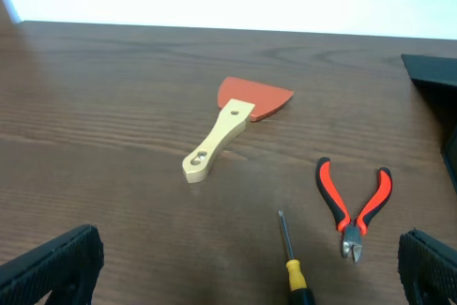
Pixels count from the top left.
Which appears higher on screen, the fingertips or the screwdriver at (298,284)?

The fingertips.

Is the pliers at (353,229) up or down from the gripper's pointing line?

Down.

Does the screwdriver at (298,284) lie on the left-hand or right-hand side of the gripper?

Right.

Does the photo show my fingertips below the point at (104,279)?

No.

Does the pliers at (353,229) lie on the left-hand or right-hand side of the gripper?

Right.

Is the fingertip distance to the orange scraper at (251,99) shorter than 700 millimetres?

Yes.

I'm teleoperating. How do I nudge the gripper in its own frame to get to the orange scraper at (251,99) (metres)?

Left: 0.001 metres, down: 0.056 metres, forward: 0.297 metres.

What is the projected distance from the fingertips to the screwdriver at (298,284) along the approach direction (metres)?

0.077 metres.

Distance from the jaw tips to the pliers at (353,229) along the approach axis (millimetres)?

123 millimetres.

